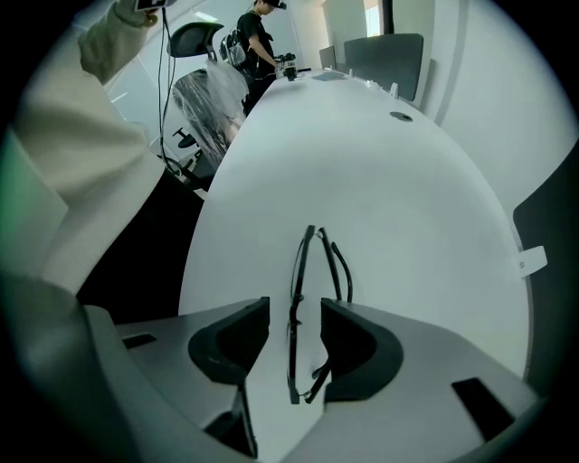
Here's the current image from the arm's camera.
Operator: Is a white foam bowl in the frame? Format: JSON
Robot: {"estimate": false}
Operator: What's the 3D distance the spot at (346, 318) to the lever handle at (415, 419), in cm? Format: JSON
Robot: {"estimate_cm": null}
